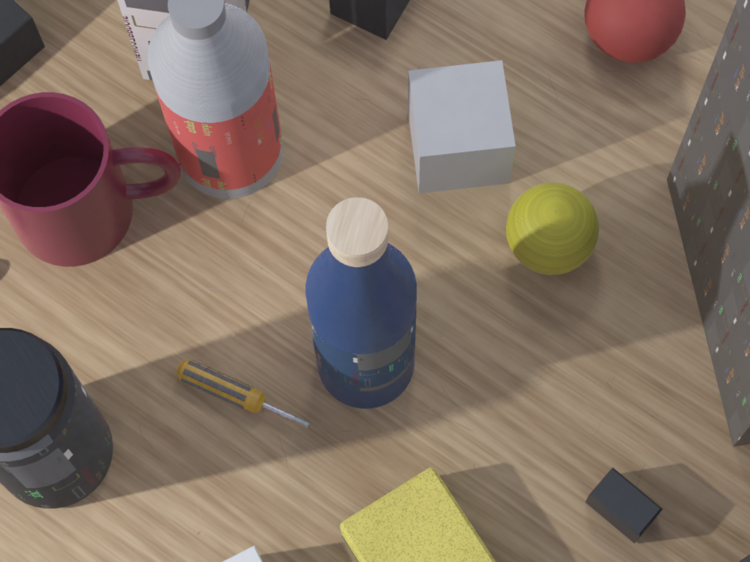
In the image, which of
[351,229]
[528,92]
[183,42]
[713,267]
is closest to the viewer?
[351,229]

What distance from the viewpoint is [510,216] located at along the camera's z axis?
1011 mm

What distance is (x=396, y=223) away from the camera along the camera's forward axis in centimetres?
105.2

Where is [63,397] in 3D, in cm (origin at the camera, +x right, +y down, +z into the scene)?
(-16.3, 6.1, 86.7)

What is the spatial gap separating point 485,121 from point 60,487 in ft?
1.095

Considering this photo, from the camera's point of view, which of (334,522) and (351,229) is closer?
(351,229)

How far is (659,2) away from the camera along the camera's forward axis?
103.7 centimetres

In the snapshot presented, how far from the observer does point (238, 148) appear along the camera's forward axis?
0.990 m

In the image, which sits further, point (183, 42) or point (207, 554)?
point (207, 554)

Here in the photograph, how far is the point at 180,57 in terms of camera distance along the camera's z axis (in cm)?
91.3

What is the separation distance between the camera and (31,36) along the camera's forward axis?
107.2 cm

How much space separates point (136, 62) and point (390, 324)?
31.8cm

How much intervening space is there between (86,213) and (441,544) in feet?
0.933

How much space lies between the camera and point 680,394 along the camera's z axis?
101.2 cm

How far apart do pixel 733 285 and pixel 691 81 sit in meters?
0.196

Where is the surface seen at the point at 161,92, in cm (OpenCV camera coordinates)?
(-12.1, -10.7, 93.9)

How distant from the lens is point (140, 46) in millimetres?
1041

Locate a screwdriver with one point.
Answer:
[229,389]

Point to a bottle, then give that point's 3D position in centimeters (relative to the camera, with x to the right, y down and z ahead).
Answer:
(362,308), at (-0.7, 1.4, 85.9)
